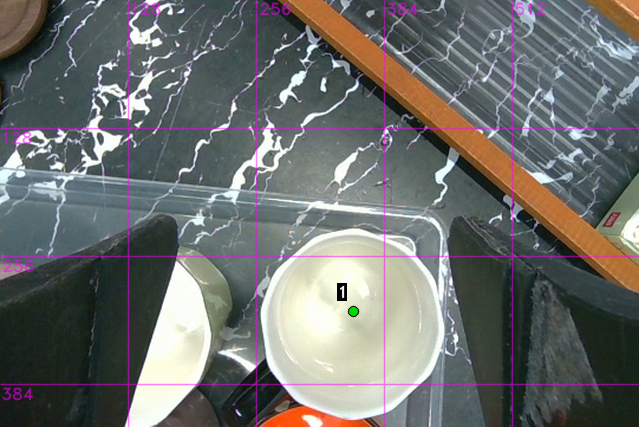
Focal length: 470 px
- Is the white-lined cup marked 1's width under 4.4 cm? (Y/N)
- N.
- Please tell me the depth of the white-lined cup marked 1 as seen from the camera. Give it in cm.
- 23.1 cm.
